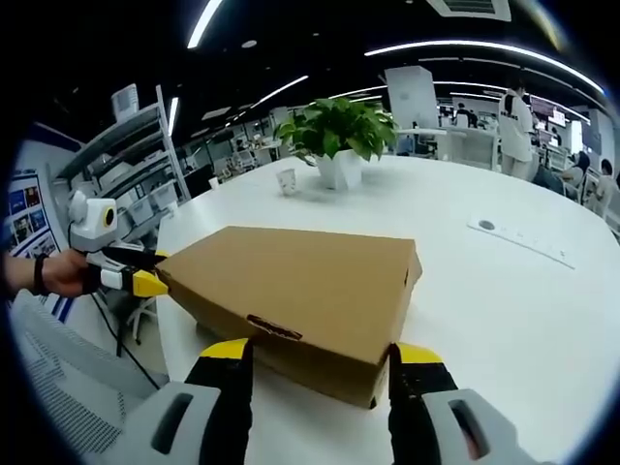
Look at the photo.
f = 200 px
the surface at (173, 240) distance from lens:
62 cm.
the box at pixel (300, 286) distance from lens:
14 cm.
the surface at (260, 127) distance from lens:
538 cm.
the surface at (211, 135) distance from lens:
493 cm.
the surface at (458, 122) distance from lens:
344 cm.
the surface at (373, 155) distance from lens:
109 cm.
